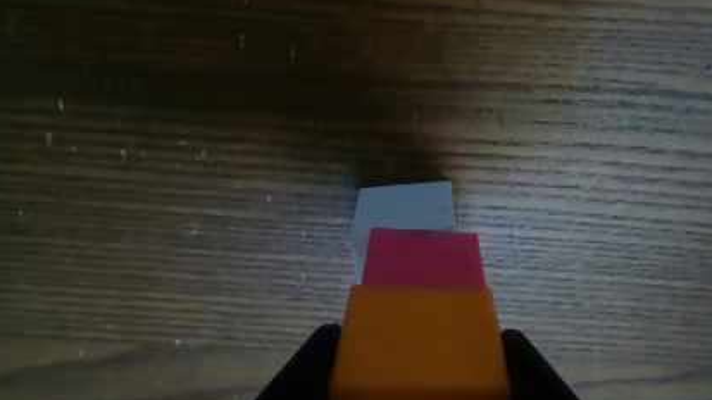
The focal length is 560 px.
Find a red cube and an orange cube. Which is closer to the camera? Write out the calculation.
Red cube: pixel (424, 259), depth ≈ 12.2 cm
Orange cube: pixel (419, 350), depth ≈ 8.3 cm
Compare the depths: 8.3 < 12.2
Answer: orange cube
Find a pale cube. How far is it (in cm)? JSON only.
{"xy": [402, 207], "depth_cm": 15.1}
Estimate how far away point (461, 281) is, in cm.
11.5
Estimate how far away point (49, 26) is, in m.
0.142
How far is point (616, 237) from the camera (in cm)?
16.3
